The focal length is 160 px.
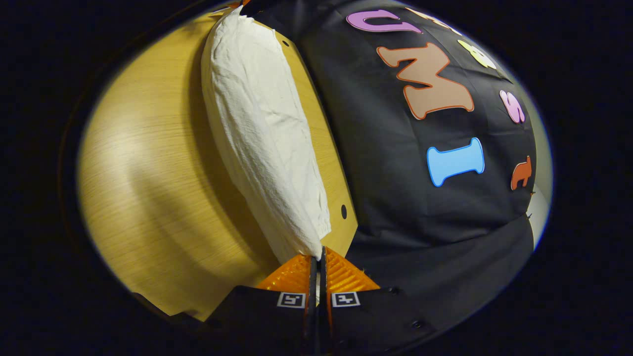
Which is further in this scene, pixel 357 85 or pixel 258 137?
pixel 357 85

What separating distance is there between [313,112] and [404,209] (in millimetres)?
548

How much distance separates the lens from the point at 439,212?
0.513 metres

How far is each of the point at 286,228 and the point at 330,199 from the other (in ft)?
1.172

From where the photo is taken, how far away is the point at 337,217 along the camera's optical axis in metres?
0.485

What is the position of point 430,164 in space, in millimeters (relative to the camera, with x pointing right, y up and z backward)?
(421, 74, -471)

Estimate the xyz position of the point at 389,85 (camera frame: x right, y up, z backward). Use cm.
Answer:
(26.4, 39.8, -43.0)

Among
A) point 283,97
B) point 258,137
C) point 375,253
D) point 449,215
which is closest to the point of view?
point 258,137

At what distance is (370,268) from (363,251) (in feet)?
0.367

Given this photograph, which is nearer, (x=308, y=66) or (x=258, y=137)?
(x=258, y=137)

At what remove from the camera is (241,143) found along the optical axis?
4.24 inches

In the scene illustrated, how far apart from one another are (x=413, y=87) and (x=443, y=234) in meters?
0.748

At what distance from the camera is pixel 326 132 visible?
1.825 ft

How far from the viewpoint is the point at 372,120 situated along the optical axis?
1.644ft

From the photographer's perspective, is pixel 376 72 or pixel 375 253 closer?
pixel 376 72

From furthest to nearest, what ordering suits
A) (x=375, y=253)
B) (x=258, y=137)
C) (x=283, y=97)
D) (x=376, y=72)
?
1. (x=375, y=253)
2. (x=376, y=72)
3. (x=283, y=97)
4. (x=258, y=137)

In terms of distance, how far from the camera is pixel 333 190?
0.505 m

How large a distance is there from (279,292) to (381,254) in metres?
0.783

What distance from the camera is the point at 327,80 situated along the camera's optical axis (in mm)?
510

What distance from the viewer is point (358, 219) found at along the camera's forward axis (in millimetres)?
666

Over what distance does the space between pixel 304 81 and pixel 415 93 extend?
416 mm

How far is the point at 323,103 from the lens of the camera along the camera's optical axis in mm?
570

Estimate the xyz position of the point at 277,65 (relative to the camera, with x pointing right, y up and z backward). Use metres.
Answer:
(-0.108, 0.364, -0.309)
